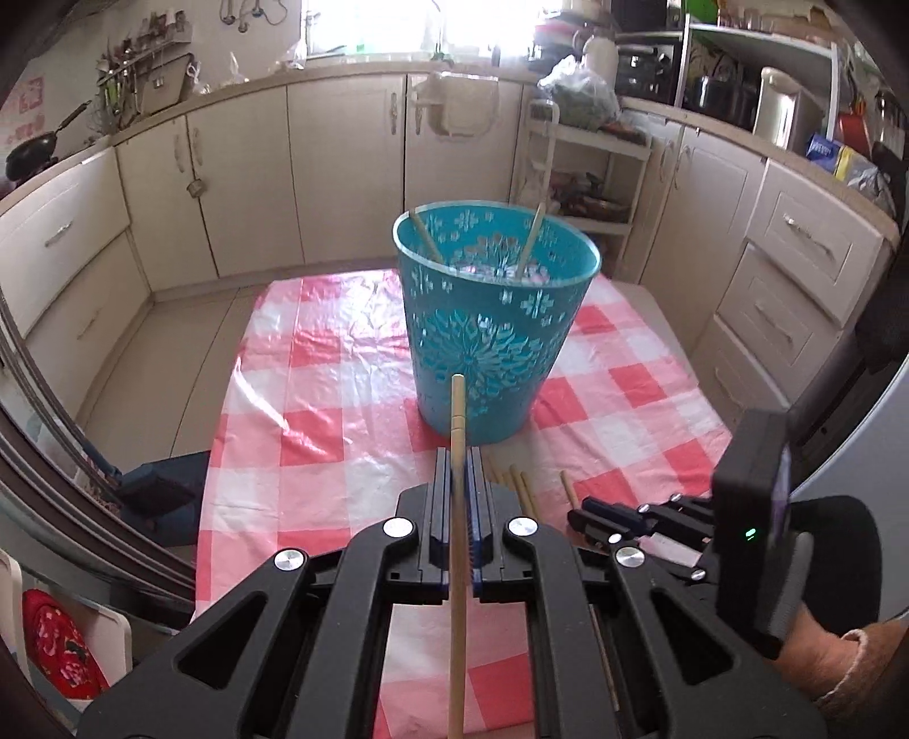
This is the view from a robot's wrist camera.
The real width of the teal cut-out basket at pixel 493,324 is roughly 12.9 cm.
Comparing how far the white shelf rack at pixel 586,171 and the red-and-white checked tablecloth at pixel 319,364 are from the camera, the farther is the white shelf rack.
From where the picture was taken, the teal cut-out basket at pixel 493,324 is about 21.5 cm away.
